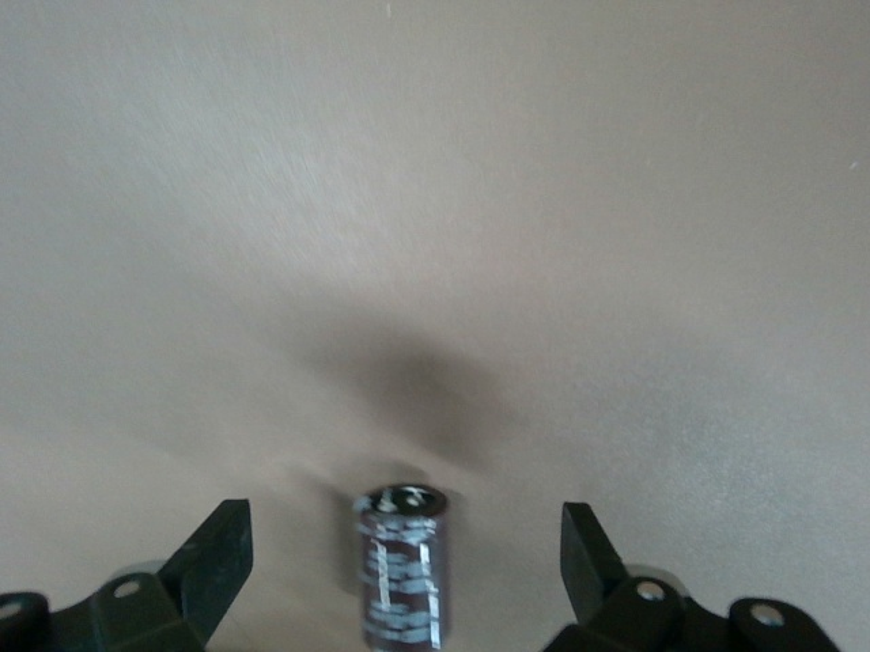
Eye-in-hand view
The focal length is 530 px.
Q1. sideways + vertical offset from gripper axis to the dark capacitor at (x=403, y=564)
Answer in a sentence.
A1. Aiming the tool tip at the dark capacitor at (x=403, y=564) without moving forward requires 0.0 in to the left and 0.3 in down.

